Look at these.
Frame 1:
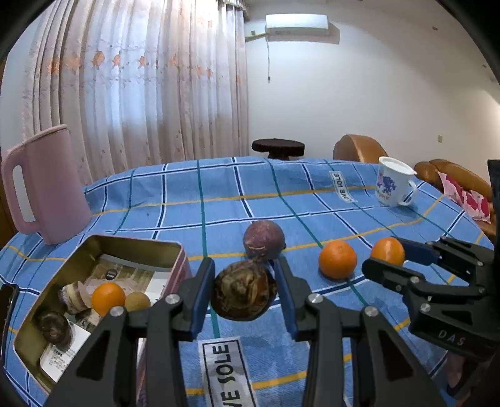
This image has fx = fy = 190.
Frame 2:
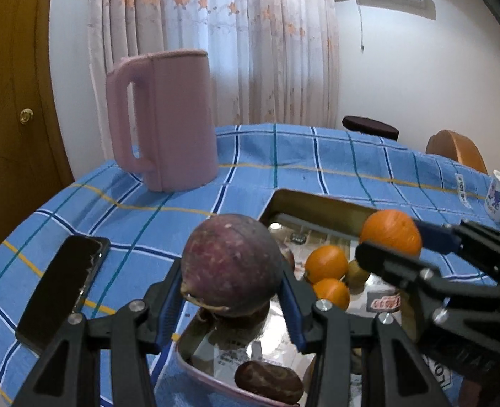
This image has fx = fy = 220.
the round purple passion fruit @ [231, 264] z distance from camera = 0.082m
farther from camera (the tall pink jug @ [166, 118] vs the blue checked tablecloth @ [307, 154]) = the blue checked tablecloth
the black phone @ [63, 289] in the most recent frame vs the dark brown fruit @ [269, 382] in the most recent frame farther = the black phone
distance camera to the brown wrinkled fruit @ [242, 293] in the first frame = 0.102m
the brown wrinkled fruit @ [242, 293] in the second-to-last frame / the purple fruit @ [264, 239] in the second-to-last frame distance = 0.110m
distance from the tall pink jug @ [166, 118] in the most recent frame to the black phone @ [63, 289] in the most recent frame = 0.250m
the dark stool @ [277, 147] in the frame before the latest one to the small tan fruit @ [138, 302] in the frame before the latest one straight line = 2.014m
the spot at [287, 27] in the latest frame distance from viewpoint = 1.209m
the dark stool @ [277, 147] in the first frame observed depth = 1.940m
